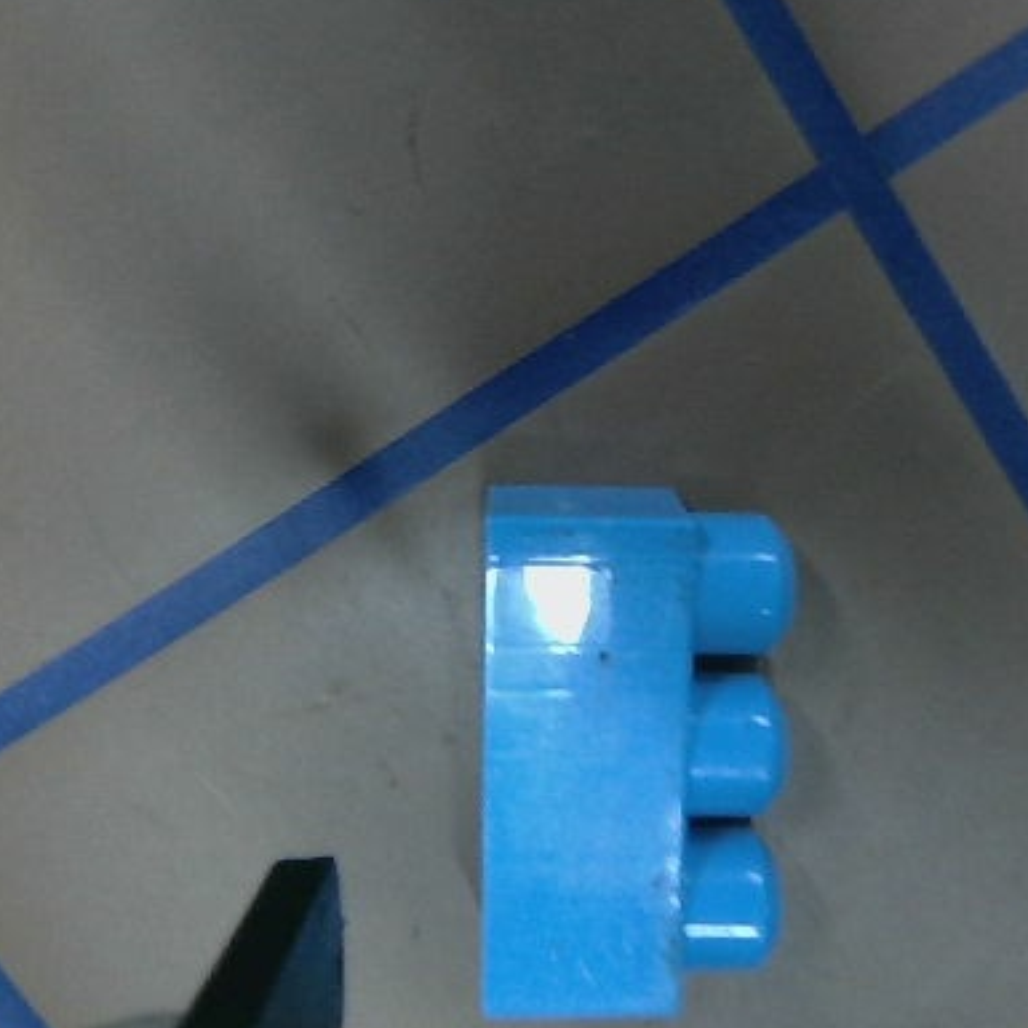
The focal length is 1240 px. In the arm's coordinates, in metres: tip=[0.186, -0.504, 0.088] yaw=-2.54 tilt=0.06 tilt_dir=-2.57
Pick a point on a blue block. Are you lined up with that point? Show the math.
Blue block: at (631, 764)
Going straight down, the gripper lands at: (678, 714)
Error right in the picture ~ -0.008 m
Error up in the picture ~ -0.009 m
Picture right, in the arm's axes = (cos(yaw), sin(yaw)) = (cos(-2.54), sin(-2.54)) = (-0.824, -0.566)
Picture up, in the arm's axes = (-sin(yaw), cos(yaw)) = (0.566, -0.824)
Move = error right * picture right + error up * picture up = -0.008 * (-0.824, -0.566) + (-0.009) * (0.566, -0.824) = (0.001, 0.012) m
Target = tip + move = (0.186, -0.504) + (0.001, 0.012) = (0.187, -0.492) m
Distance to move = sqrt(0.001**2 + 0.012**2) = 0.012 m
Lined up (within 0.02 m)? 0.012 < 0.02, so yes
